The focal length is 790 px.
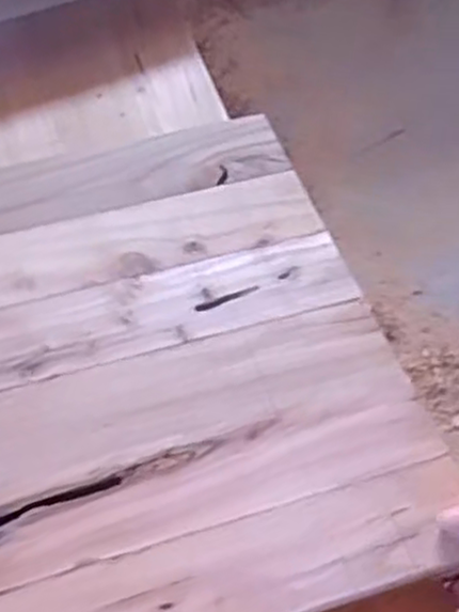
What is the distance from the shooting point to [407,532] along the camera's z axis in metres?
0.447

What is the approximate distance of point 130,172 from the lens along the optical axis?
0.568m

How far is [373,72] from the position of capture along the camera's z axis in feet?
5.216

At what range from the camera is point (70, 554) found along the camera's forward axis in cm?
41.3

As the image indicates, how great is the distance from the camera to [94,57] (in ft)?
2.433

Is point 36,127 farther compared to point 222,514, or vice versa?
point 36,127

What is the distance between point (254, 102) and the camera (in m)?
1.533

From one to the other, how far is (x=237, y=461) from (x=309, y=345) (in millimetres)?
95

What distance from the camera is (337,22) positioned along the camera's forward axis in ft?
5.382

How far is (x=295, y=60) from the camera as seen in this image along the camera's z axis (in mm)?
1575

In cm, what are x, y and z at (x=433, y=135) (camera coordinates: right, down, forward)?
(37.5, -31.3, 154.1)

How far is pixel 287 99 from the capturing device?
1.537 meters

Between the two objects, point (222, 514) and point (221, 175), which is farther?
point (221, 175)

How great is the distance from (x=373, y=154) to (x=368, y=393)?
41.97 inches

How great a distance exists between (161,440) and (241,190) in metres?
0.203

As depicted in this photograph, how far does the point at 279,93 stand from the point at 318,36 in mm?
171

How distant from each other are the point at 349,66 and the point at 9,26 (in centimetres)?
99.0

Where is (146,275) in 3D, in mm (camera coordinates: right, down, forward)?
(-56, -20, 525)

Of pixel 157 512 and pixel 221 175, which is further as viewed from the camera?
pixel 221 175

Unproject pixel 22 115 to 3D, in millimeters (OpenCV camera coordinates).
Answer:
(-174, -159, 662)

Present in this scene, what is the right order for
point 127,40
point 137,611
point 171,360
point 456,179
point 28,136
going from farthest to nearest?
point 456,179 → point 127,40 → point 28,136 → point 171,360 → point 137,611

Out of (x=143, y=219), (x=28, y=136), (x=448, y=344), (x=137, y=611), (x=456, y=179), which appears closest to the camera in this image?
(x=137, y=611)

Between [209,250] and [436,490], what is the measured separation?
212mm
